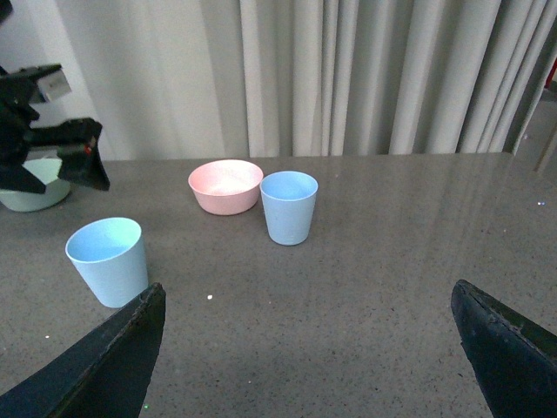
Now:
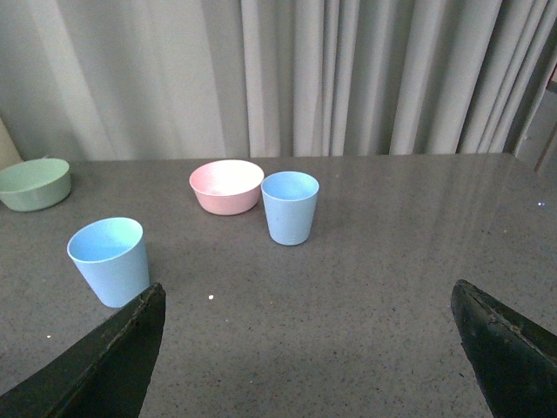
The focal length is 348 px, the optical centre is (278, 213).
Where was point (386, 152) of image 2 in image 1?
[386, 152]
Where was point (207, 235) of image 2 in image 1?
[206, 235]
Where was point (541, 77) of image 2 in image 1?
[540, 75]
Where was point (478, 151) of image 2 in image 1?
[477, 151]
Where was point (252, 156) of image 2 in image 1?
[252, 156]
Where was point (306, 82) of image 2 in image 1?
[305, 82]
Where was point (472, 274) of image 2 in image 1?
[471, 274]
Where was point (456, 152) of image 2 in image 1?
[456, 152]
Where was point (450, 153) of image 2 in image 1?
[449, 153]
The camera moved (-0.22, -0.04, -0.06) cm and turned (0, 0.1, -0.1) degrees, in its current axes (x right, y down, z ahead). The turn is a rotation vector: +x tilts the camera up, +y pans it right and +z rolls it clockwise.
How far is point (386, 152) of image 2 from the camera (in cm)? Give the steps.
Same point in image 1: (386, 152)
Lens distortion: small
Corrected for the turn = (386, 152) rotated by (0, -0.1, 0.1) degrees = (385, 152)
Disparity in x = 385 − 386 = -1 px, too small to triangulate
Depth by eye ≈ 77.3 cm
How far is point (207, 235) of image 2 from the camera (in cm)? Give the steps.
Same point in image 1: (206, 235)
Lens distortion: small
Corrected for the turn = (206, 235) rotated by (0, -0.1, 0.1) degrees = (205, 235)
Disparity in x = 205 − 207 = -2 px, too small to triangulate
Depth by eye ≈ 50.6 cm
